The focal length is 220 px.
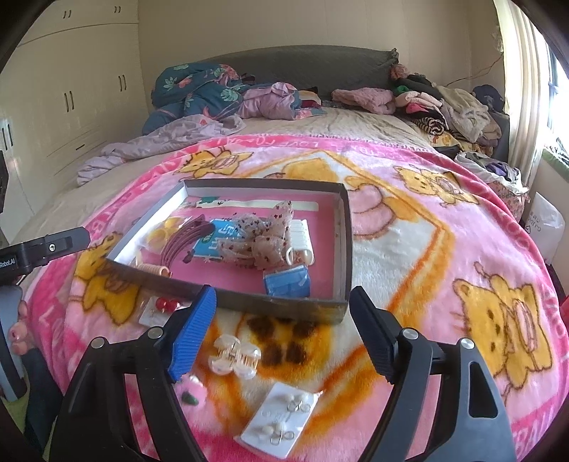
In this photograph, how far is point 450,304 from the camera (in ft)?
0.603

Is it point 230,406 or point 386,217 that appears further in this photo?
point 386,217

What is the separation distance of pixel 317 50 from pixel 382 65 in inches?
23.32

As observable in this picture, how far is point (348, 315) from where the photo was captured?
200mm

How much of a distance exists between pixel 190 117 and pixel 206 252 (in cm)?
96.3

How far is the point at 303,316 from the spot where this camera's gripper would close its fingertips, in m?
0.077

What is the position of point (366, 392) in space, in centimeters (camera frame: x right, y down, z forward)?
(7.2, 13.5, 13.9)

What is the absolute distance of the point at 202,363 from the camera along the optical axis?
0.558ft

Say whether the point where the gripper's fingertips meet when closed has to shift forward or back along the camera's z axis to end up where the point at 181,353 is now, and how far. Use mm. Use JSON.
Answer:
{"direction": "back", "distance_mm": 61}

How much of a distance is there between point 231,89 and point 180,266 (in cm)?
127.3

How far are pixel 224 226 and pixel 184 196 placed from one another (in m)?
0.147

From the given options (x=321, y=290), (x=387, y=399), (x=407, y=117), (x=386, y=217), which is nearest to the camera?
(x=387, y=399)

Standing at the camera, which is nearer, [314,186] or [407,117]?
[314,186]

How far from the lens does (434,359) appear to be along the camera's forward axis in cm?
5.7

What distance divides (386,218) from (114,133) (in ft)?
9.111

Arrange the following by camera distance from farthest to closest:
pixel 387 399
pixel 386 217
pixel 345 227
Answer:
pixel 386 217 > pixel 345 227 > pixel 387 399

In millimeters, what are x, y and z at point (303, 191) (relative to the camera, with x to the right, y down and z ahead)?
(35, -71, 361)

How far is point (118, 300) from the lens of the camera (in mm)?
218

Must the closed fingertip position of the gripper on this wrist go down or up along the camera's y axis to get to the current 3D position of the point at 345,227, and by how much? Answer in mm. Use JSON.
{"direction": "up", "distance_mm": 45}

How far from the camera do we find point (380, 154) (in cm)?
57.7

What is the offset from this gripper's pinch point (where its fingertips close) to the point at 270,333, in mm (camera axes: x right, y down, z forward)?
(-13, 59, 64)

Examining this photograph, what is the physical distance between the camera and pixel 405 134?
834 mm

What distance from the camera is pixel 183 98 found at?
1082mm

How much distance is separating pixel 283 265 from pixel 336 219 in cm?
14.6

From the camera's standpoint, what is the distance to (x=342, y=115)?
116.6 centimetres

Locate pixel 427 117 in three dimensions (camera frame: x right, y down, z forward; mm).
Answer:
(1001, -807, 1104)

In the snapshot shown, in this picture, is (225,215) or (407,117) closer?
(225,215)
